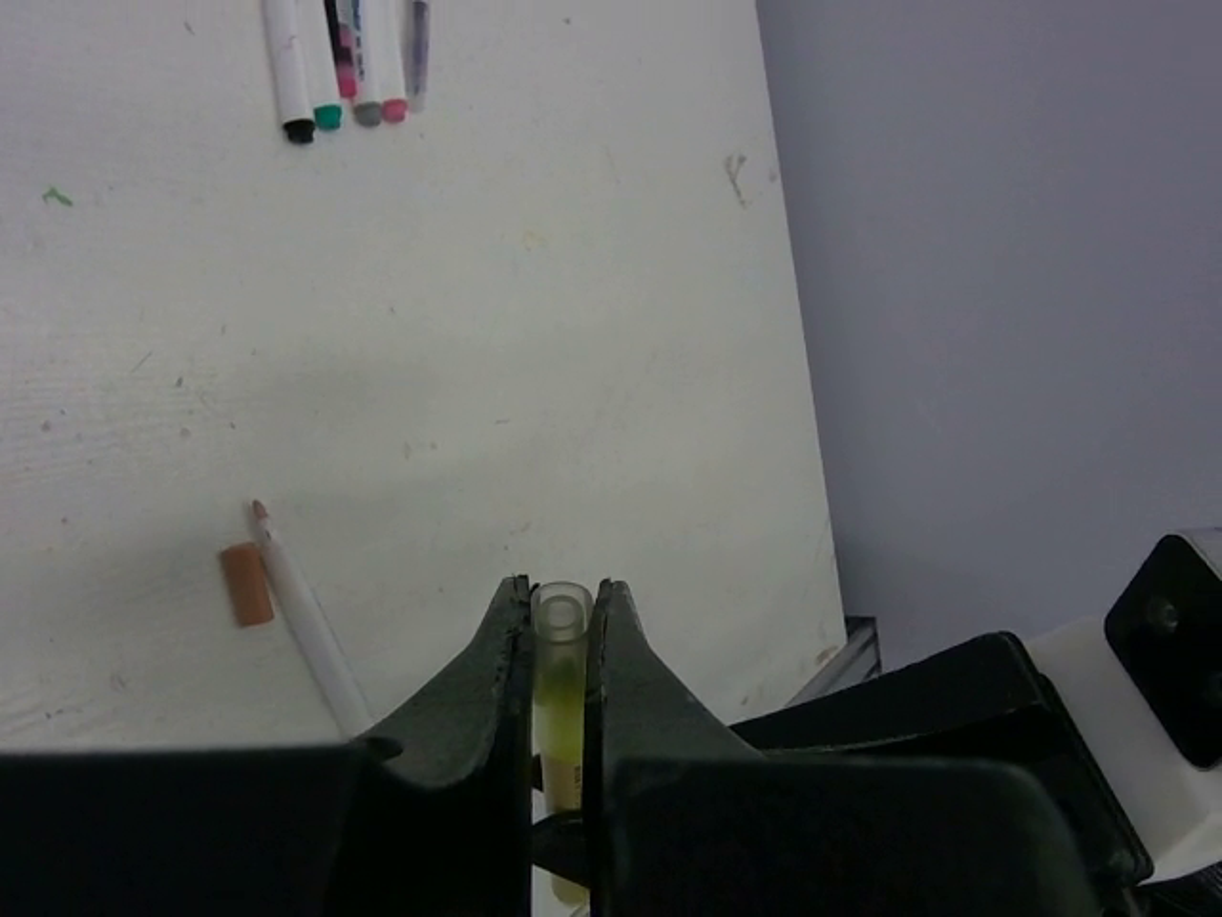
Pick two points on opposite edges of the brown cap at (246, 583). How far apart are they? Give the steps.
True span ~ 3.0 cm
Edges: (237, 545), (256, 622)
Span in pixels = sqrt((256 - 237)**2 + (622 - 545)**2) = 79 px
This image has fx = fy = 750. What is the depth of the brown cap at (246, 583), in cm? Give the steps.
Distance from the camera = focal length * true span / span in pixels = 750 * 3.0 / 79 = 28.5 cm
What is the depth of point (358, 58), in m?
0.332
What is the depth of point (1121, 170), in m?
0.585
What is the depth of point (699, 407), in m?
0.549
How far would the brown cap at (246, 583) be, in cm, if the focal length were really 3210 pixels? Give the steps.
Distance from the camera = focal length * true span / span in pixels = 3210 * 3.0 / 79 = 121.9 cm
